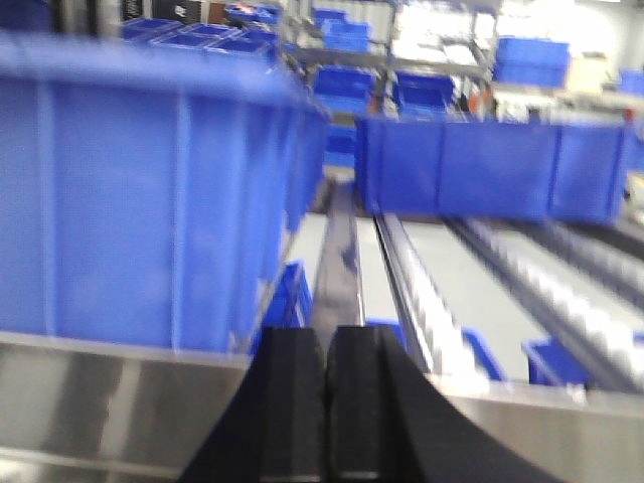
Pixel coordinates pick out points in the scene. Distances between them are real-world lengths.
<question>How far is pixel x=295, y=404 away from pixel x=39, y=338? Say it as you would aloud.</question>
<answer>Twenty-three centimetres.</answer>
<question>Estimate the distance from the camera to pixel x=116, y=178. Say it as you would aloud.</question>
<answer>Twenty-four centimetres.</answer>
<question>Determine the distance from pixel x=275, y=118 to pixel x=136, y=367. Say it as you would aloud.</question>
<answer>Fifteen centimetres.</answer>
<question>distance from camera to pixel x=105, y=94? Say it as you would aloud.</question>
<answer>Twenty-three centimetres.</answer>
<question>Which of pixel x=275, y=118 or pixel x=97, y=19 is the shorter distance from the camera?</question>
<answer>Pixel x=275, y=118.</answer>
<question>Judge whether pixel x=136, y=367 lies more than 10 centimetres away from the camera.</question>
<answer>Yes.</answer>
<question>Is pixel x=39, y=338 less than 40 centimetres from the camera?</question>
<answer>Yes.</answer>
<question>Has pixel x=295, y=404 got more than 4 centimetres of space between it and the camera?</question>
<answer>Yes.</answer>
